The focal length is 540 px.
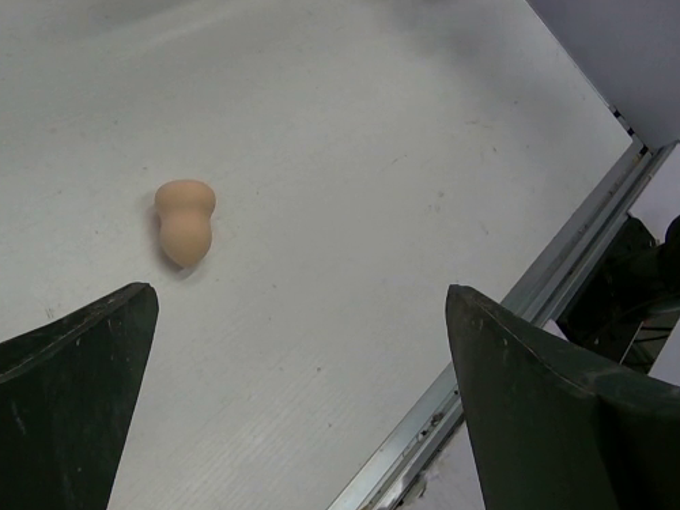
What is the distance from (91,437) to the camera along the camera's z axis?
11.0 cm

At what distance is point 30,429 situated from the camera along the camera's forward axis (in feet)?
0.283

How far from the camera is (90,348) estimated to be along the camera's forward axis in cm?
10.9

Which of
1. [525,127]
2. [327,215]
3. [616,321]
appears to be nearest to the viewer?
[327,215]

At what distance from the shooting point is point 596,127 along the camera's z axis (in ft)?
2.117

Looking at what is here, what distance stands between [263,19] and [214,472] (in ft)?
1.184

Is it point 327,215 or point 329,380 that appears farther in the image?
point 327,215

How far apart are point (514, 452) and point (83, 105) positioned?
0.356 m

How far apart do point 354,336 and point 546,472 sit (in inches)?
12.26

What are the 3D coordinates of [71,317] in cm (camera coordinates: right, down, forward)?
(-5.8, 1.3, 11.3)

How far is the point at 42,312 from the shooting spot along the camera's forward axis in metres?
0.304

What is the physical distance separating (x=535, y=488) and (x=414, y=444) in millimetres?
319

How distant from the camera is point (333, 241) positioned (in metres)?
0.415

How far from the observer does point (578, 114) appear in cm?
63.6

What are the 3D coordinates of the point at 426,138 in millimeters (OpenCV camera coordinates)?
(80, -110, 501)

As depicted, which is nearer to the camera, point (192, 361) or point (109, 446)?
point (109, 446)

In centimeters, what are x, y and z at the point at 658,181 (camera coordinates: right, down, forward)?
(39.1, -9.0, 66.4)

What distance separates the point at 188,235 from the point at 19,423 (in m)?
0.253

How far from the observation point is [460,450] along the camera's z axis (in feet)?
1.331

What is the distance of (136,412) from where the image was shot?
0.311 m

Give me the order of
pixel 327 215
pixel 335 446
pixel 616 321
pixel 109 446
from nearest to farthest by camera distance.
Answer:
pixel 109 446 → pixel 335 446 → pixel 327 215 → pixel 616 321

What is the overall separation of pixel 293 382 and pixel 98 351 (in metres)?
0.261
